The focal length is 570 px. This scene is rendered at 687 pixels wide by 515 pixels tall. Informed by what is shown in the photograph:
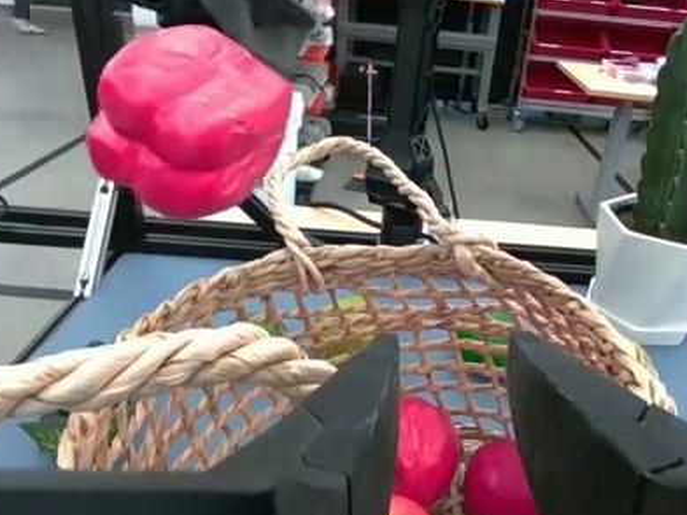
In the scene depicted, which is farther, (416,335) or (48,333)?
(48,333)

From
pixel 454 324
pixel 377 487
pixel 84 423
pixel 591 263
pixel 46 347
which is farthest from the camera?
pixel 591 263

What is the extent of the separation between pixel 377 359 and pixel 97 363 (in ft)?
0.165

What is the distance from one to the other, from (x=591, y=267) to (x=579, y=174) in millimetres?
2955

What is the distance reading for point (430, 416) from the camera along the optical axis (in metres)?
0.388

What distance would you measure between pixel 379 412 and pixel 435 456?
32.4cm

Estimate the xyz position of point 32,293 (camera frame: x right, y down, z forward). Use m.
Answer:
(-1.117, 0.130, 2.152)

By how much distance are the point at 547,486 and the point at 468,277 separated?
0.263 meters

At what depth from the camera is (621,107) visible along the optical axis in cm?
253.6

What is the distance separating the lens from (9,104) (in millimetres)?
4071

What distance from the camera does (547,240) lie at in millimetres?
833

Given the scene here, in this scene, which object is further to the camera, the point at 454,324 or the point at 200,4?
the point at 454,324

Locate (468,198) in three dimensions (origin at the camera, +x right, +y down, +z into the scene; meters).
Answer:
(0.686, -0.318, 3.032)

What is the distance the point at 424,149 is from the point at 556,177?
294.8 centimetres

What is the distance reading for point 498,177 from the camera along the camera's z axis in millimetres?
3328

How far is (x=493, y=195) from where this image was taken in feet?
10.135

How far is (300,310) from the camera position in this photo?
391mm

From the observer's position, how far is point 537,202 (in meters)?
3.034

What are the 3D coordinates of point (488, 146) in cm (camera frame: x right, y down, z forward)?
(100.5, -76.9, 384.2)

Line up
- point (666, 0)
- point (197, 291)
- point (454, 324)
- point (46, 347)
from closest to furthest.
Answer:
point (197, 291) → point (454, 324) → point (46, 347) → point (666, 0)

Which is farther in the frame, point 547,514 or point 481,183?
point 481,183

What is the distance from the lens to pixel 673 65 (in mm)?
522

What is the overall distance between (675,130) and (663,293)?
0.173 m
